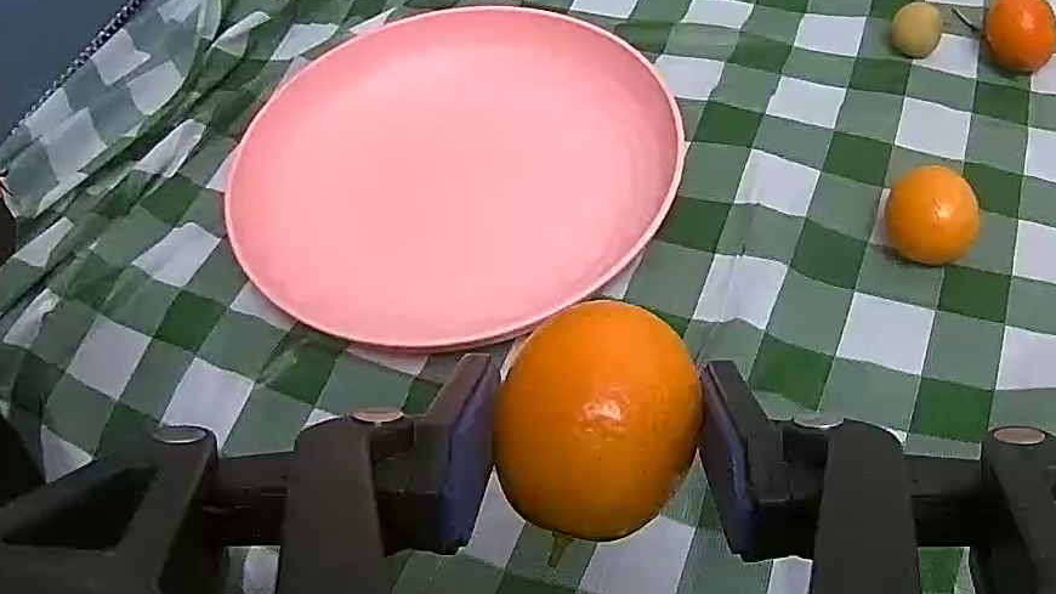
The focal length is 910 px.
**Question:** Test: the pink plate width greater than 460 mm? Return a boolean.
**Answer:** False

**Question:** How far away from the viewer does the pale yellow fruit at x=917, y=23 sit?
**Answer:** 426 mm

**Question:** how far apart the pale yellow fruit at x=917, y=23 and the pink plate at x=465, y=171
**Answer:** 229 mm

